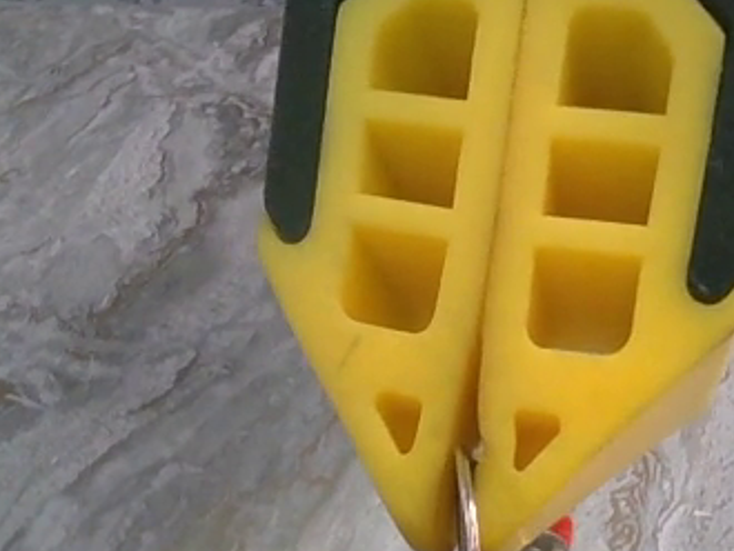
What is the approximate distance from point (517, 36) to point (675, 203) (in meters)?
0.02

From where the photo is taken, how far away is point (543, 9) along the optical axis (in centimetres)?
8.7

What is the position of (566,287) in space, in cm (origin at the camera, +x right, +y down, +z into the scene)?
(2.1, 0.1, 8.9)

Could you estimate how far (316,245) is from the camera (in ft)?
0.31

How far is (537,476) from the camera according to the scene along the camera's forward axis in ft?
0.28

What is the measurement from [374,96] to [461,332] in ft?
0.09

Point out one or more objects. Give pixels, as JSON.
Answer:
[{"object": "keyring", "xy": [468, 514]}]

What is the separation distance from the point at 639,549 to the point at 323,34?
238 mm

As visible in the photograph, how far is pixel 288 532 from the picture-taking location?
0.30m

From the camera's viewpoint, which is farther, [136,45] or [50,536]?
[136,45]

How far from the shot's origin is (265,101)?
55.4cm

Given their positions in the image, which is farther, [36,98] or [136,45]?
[136,45]

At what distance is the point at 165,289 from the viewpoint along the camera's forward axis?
1.376 ft

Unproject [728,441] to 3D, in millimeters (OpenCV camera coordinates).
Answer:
(134, 61, 309)

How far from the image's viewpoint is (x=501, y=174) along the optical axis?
88mm

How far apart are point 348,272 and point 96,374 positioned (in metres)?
0.31

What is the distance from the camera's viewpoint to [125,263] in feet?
1.44

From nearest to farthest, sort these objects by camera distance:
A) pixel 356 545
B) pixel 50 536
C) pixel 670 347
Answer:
pixel 670 347 → pixel 356 545 → pixel 50 536
